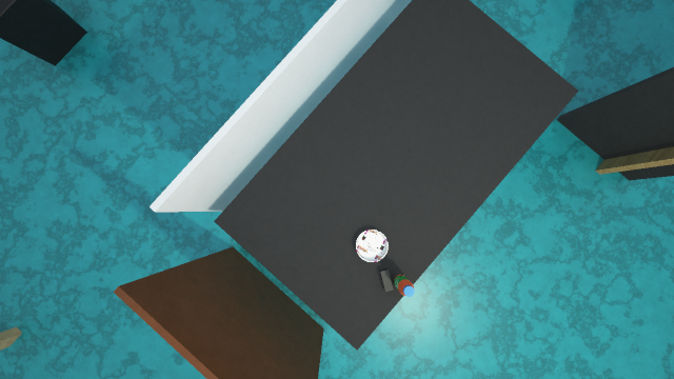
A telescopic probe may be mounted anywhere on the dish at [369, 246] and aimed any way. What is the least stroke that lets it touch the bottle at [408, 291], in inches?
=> 3.0 inches.
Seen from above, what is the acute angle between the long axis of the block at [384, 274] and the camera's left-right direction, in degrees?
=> 76°.
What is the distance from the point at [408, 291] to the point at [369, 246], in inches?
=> 8.1 inches.
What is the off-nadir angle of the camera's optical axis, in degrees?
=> 3°.
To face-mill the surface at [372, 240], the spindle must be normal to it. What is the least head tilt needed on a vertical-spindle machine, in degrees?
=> 0°.
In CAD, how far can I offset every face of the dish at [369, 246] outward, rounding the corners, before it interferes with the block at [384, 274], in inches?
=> 1.3 inches.
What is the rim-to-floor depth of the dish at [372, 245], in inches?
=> 0.8 inches.
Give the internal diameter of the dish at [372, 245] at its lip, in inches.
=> 3.9 inches.
